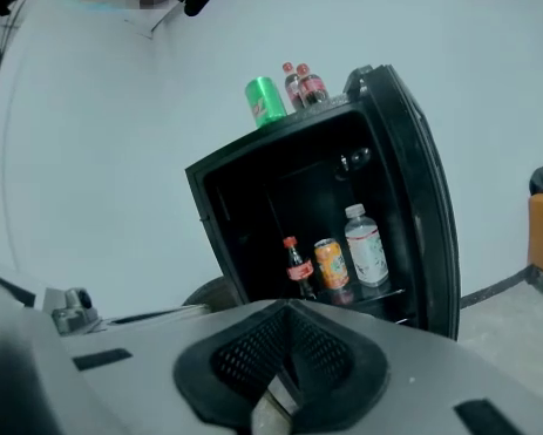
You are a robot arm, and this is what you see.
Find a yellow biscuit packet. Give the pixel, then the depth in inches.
I can't spot any yellow biscuit packet.

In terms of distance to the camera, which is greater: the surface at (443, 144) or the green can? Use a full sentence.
Measured from the camera, the farther of the surface at (443, 144) and the green can is the surface at (443, 144).

